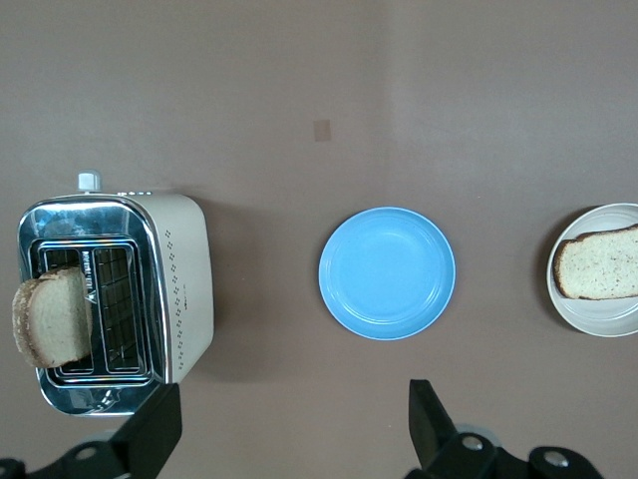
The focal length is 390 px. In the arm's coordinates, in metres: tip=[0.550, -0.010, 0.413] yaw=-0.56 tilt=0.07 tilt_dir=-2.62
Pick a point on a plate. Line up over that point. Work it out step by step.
Plate: at (386, 263)
Spot straight below the gripper: (325, 242)
Offset right in the image ≈ 0.090 m
Offset up in the image ≈ -0.033 m
Image right, in the arm's axes = (cos(yaw), sin(yaw)) = (cos(-0.56), sin(-0.56)) = (0.847, -0.531)
Image up, in the arm's axes = (-sin(yaw), cos(yaw)) = (0.531, 0.847)
Move = offset right × image right + offset up × image up = 0.090 × (0.847, -0.531) + (-0.033) × (0.531, 0.847) = (0.059, -0.076) m
Target = tip + move = (0.550, -0.010) + (0.059, -0.076) = (0.609, -0.086) m
Length of the move = √(0.059² + (-0.076)²) = 0.096 m
Lined up already (within 0.02 m)? 0.096 ≥ 0.02, so no
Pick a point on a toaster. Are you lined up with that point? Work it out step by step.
Toaster: at (138, 243)
Spot straight below the gripper: (325, 242)
Offset right in the image ≈ -0.190 m
Offset up in the image ≈ 0.028 m
Image right, in the arm's axes = (cos(yaw), sin(yaw)) = (cos(-0.56), sin(-0.56)) = (0.847, -0.531)
Image up, in the arm's axes = (-sin(yaw), cos(yaw)) = (0.531, 0.847)
Move = offset right × image right + offset up × image up = -0.190 × (0.847, -0.531) + 0.028 × (0.531, 0.847) = (-0.146, 0.125) m
Target = tip + move = (0.550, -0.010) + (-0.146, 0.125) = (0.404, 0.115) m
Length of the move = √((-0.146)² + 0.125²) = 0.192 m
Lined up (within 0.02 m)? 0.192 ≥ 0.02, so no
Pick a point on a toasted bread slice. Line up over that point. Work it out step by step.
Toasted bread slice: at (52, 311)
Spot straight below the gripper: (325, 242)
Offset right in the image ≈ -0.274 m
Offset up in the image ≈ -0.037 m
Image right, in the arm's axes = (cos(yaw), sin(yaw)) = (cos(-0.56), sin(-0.56)) = (0.847, -0.531)
Image up, in the arm's axes = (-sin(yaw), cos(yaw)) = (0.531, 0.847)
Move = offset right × image right + offset up × image up = -0.274 × (0.847, -0.531) + (-0.037) × (0.531, 0.847) = (-0.252, 0.114) m
Target = tip + move = (0.550, -0.010) + (-0.252, 0.114) = (0.298, 0.104) m
Length of the move = √((-0.252)² + 0.114²) = 0.277 m
Lined up already (within 0.02 m)? 0.277 ≥ 0.02, so no
